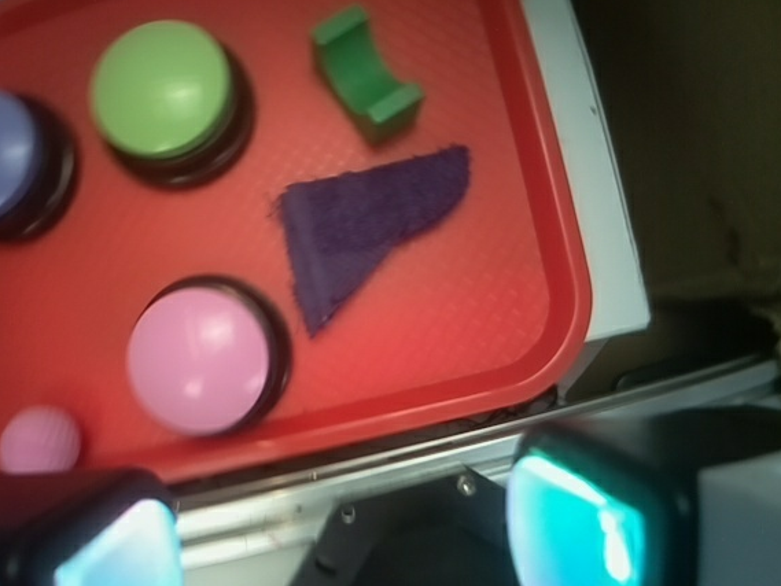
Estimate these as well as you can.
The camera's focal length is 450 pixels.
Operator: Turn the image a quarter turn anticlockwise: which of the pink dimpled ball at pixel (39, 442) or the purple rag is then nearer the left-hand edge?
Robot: the purple rag
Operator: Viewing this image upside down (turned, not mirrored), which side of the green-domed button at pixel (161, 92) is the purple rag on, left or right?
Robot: left
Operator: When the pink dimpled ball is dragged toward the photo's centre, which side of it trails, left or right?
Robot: left
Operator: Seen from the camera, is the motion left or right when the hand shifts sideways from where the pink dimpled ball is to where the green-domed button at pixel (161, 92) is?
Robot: right
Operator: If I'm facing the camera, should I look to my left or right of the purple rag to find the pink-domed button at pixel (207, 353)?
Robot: right
